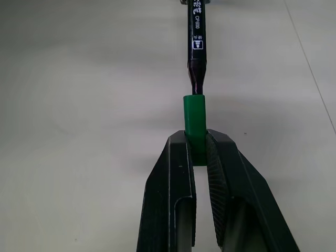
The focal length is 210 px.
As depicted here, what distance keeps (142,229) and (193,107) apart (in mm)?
59

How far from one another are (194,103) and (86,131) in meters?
0.12

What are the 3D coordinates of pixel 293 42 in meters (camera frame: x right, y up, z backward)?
(0.178, 0.116, -0.283)

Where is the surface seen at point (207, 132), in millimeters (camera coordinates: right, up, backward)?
(19, -3, -95)

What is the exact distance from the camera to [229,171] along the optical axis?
65mm

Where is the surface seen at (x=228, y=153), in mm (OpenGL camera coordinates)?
(22, -9, -72)

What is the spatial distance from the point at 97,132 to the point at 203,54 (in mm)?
121

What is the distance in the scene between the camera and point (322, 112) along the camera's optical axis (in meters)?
0.25

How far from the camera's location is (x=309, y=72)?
0.27 metres

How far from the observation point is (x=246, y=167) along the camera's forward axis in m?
0.07

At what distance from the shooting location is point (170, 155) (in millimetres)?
73

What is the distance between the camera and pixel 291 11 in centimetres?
30.4

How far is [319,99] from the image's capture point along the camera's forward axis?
0.830ft

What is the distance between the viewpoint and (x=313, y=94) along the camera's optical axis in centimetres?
25.4

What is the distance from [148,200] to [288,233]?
0.127 ft

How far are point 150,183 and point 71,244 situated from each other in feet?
0.42

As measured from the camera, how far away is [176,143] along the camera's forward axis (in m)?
0.08
